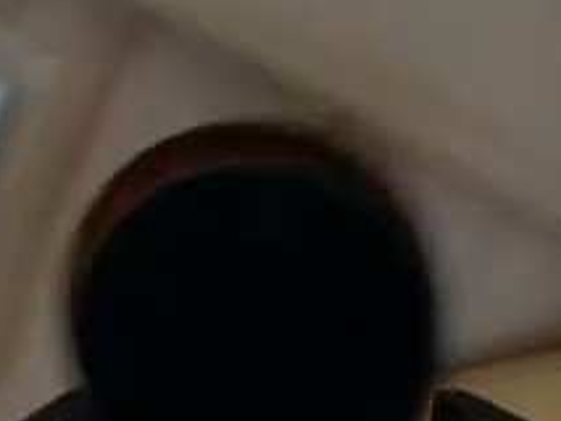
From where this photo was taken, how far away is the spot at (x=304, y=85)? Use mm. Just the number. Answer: 264
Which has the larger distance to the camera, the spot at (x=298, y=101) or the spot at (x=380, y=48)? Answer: spot at (x=298, y=101)
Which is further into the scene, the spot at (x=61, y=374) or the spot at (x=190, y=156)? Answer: spot at (x=61, y=374)
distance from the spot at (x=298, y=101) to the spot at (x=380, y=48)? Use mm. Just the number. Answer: 47
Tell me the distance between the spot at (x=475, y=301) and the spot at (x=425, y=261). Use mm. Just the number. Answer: 143
